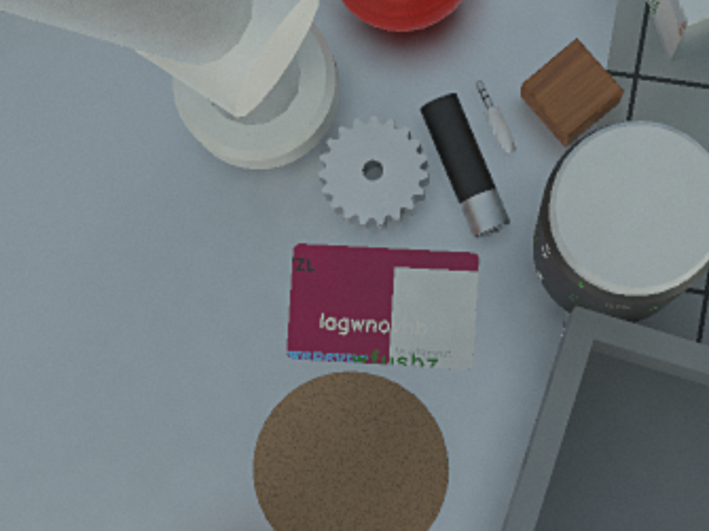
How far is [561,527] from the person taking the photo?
86.5cm

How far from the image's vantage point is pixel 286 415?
34.56 inches

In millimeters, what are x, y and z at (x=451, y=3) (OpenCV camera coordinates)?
(43, -116, 853)

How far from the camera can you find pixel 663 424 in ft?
2.844

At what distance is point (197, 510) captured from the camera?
88.0cm

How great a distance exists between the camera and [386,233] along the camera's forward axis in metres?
0.887

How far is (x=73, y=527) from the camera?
883mm

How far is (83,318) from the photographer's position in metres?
0.893

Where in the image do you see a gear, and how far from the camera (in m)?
(367, 155), 0.867 m

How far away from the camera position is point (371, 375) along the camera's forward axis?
877 millimetres

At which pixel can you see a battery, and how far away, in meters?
(464,166), 0.869 meters
